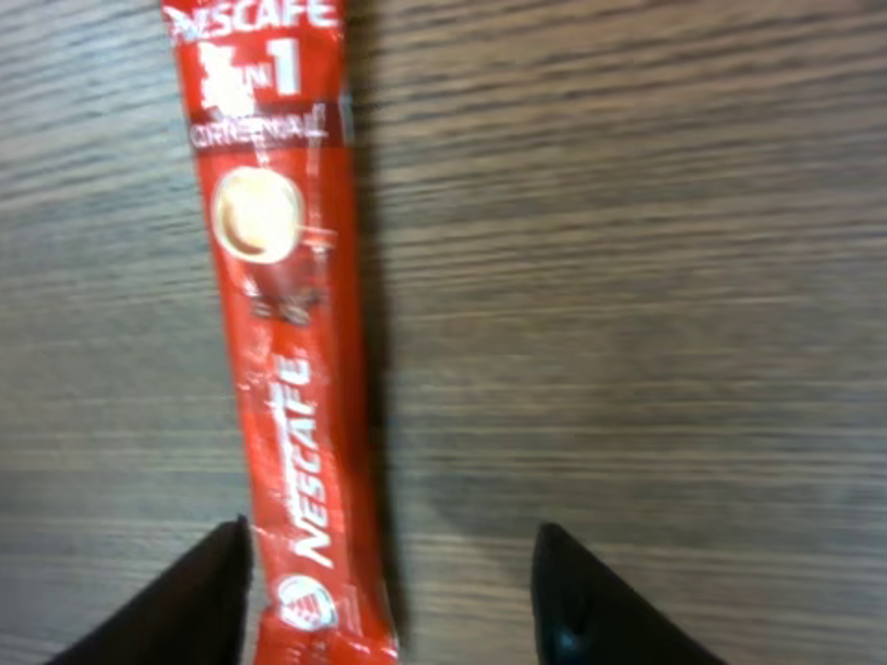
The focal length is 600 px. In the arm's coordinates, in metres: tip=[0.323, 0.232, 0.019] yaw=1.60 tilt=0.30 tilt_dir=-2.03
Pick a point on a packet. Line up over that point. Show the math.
Packet: at (259, 47)
Where the gripper would land: (430, 461)
Gap right in the picture ≈ -0.026 m
Gap up in the picture ≈ 0.077 m
Picture right, in the arm's axes = (cos(yaw), sin(yaw)) = (cos(1.60), sin(1.60)) = (-0.029, 1.000)
Picture up, in the arm's axes = (-sin(yaw), cos(yaw)) = (-1.000, -0.029)
Move = gap right × picture right + gap up × picture up = -0.026 × (-0.029, 1.000) + 0.077 × (-1.000, -0.029) = (-0.076, -0.028) m
Goal = tip + move = (0.323, 0.232) + (-0.076, -0.028) = (0.247, 0.204) m
Length of the move = √((-0.076)² + (-0.028)²) = 0.081 m
Lined up before the move (within 0.02 m)? 0.081 ≥ 0.02, so no
